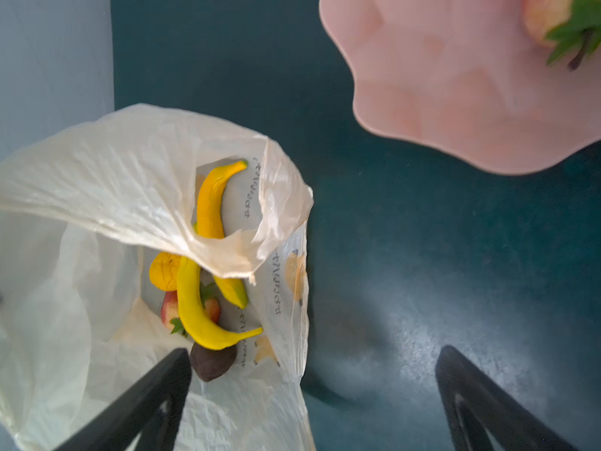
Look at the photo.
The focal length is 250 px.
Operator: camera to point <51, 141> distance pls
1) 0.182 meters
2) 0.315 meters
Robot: 1)
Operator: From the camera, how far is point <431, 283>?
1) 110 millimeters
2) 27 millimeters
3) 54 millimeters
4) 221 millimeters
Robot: 4)
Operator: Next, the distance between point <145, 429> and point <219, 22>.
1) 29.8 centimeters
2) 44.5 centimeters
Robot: 2)
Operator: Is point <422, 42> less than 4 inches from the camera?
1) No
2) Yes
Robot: 1)
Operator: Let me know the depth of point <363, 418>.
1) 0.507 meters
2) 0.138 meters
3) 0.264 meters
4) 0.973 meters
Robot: 3)
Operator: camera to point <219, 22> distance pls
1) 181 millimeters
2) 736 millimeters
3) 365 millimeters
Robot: 3)
